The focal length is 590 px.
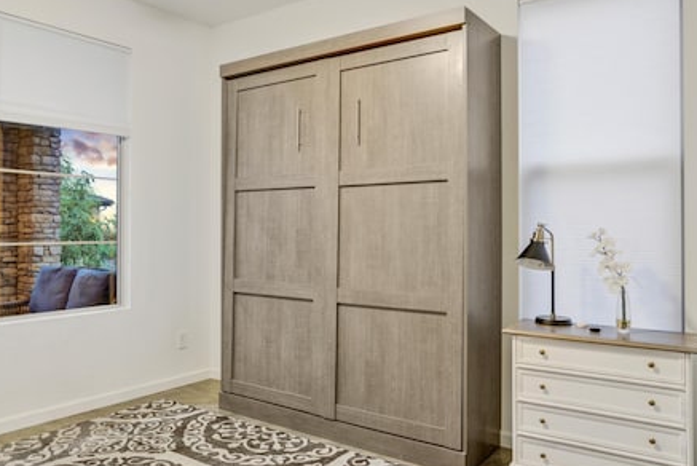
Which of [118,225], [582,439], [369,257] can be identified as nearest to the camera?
[582,439]

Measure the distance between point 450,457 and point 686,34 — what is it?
2286mm

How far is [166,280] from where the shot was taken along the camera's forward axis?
172 inches

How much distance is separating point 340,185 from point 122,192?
68.3 inches

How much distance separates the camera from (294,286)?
11.6 ft

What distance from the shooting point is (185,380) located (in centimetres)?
449

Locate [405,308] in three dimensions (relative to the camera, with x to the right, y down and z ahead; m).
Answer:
(0.29, 0.39, 3.12)

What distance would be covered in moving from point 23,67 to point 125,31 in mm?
843

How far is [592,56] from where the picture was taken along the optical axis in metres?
3.20

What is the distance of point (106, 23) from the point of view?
12.7 ft

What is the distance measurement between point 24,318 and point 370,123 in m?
2.38

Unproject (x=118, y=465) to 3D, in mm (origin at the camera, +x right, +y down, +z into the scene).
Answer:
(-1134, 1143, 2877)

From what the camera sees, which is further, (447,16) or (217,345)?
(217,345)

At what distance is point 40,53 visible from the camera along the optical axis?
3493 millimetres

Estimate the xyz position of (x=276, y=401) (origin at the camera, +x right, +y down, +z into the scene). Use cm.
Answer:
(-44, 101, 359)

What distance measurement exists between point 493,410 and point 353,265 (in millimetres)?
1064

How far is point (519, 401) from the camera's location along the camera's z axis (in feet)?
9.47

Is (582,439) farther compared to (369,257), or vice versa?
(369,257)

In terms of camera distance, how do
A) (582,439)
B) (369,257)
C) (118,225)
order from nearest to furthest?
(582,439), (369,257), (118,225)

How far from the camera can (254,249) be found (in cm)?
371

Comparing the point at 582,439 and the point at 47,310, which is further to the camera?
the point at 47,310

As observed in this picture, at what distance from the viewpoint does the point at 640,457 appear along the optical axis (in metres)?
2.63

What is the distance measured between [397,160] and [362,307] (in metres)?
0.81
